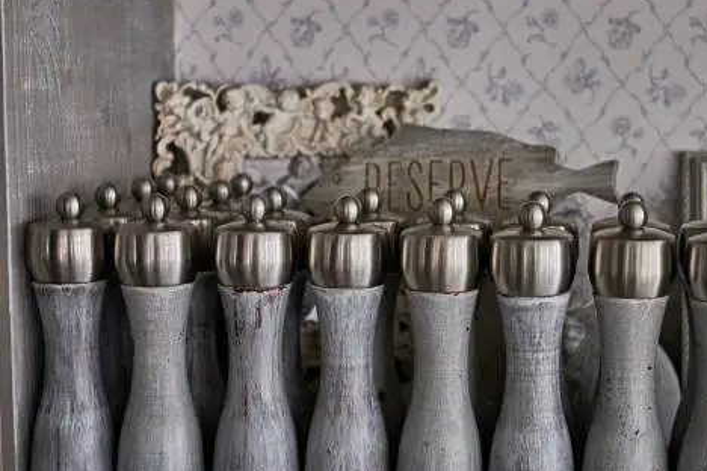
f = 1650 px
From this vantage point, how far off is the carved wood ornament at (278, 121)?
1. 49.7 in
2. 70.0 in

1

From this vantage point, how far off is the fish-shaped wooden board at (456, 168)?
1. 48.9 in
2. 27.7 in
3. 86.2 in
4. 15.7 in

1

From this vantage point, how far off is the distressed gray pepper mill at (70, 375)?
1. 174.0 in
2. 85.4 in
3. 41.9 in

3

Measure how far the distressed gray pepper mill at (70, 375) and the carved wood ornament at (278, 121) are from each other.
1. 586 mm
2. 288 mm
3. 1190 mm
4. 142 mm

2

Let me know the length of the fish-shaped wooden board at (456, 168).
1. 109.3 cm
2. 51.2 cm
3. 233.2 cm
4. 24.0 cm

4

